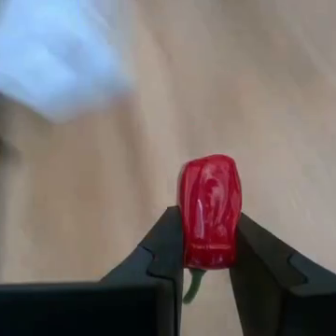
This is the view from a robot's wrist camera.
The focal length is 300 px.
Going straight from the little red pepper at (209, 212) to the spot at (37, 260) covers 22.1 centimeters.
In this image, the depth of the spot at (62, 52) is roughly 30.0 centimeters.
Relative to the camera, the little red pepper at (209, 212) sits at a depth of 8.9 centimeters.
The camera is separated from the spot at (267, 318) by 6.7 centimeters.
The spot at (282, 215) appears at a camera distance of 19.0 centimeters.
